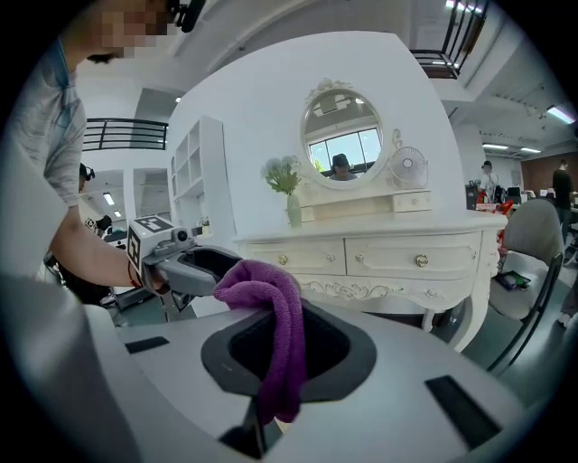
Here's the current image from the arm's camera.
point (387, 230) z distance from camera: 29.6 centimeters.
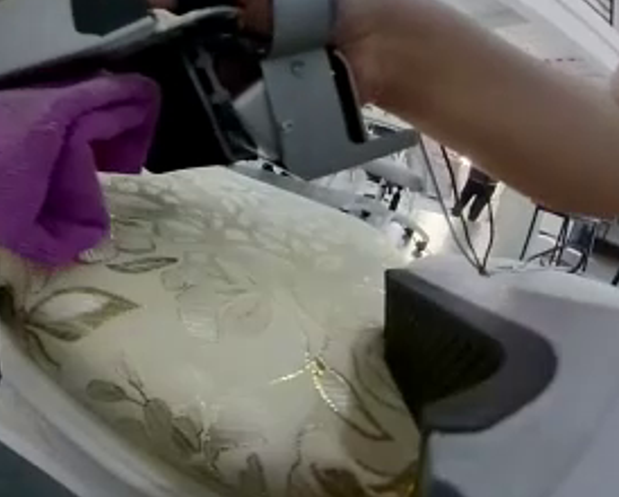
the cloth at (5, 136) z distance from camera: 7.7 centimeters.
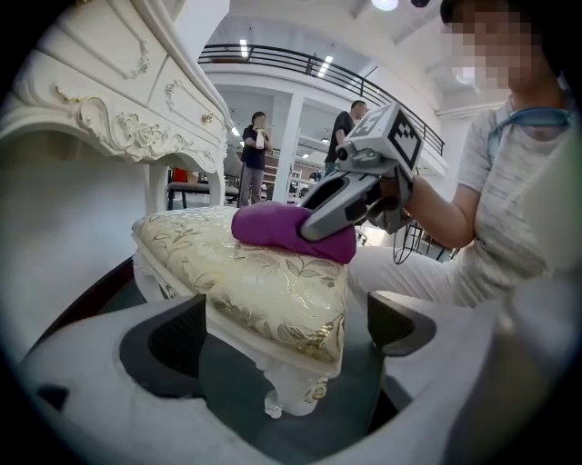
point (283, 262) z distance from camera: 12.9 centimeters.
